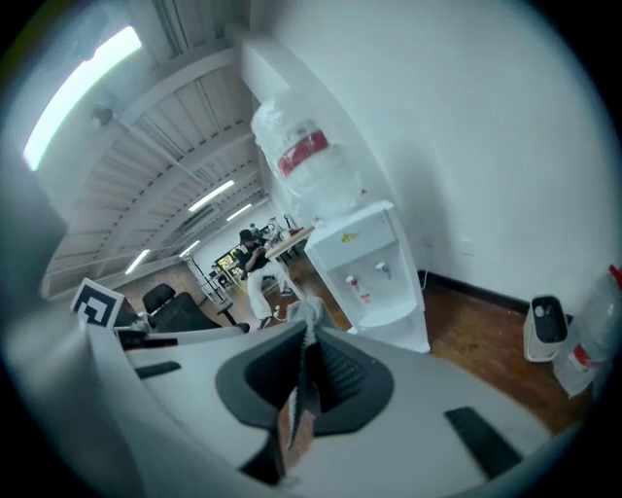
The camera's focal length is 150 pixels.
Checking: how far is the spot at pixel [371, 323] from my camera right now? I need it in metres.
Its depth is about 0.514m.
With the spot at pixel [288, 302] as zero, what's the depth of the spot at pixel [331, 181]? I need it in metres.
Roughly -1.538m.
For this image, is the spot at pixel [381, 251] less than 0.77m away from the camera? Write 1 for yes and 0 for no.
1
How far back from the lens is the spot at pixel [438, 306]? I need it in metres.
The depth is 0.760m.
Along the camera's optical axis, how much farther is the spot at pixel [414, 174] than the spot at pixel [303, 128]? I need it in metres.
Roughly 0.310m.
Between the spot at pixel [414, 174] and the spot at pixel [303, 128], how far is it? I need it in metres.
Close to 0.663m.
